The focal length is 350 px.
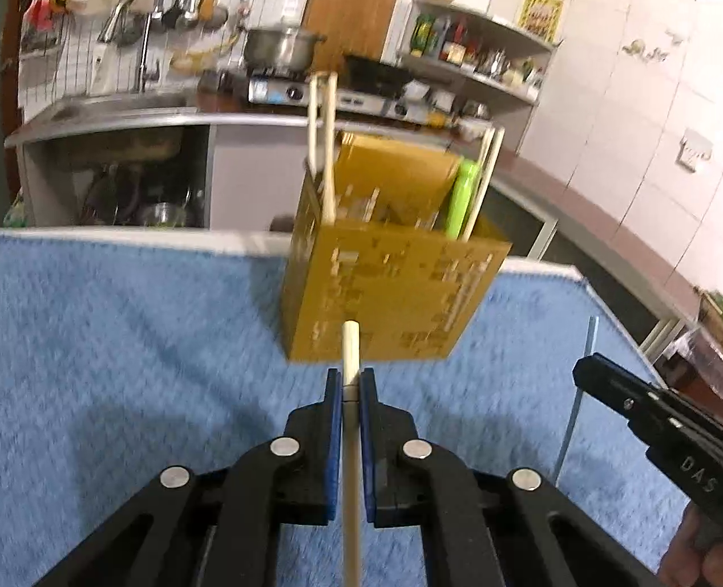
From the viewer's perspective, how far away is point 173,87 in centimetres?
105.7

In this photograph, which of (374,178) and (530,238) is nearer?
(374,178)

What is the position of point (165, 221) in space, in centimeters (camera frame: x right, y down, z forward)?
(-69.2, -25.7, 109.5)

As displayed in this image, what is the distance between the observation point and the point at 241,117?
84.1 cm

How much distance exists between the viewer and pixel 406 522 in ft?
0.209

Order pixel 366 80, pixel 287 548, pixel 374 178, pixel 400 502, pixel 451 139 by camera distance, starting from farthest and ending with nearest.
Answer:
pixel 451 139 → pixel 366 80 → pixel 374 178 → pixel 287 548 → pixel 400 502

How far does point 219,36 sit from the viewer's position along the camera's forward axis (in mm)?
1041

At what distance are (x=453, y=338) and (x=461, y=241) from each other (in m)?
0.107

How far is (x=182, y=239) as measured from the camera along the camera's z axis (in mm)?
352

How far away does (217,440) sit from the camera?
0.204 metres

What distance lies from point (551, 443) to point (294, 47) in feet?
3.985

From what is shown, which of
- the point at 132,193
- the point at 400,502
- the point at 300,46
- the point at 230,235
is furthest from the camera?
the point at 132,193

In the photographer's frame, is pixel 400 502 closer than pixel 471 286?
Yes

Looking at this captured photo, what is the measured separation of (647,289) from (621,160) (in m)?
0.793

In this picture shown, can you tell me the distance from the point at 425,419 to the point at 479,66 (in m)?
1.725

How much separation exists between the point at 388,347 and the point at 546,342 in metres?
0.233

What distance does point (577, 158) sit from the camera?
1.352 metres

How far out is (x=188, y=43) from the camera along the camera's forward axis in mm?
985

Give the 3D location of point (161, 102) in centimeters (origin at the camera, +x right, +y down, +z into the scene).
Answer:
(-61.8, -59.9, 84.9)

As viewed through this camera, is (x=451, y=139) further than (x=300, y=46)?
Yes

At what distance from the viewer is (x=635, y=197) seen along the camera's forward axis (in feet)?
3.767

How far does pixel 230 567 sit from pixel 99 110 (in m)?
1.183

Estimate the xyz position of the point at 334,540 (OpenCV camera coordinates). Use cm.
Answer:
(-1.5, 14.9, 17.4)
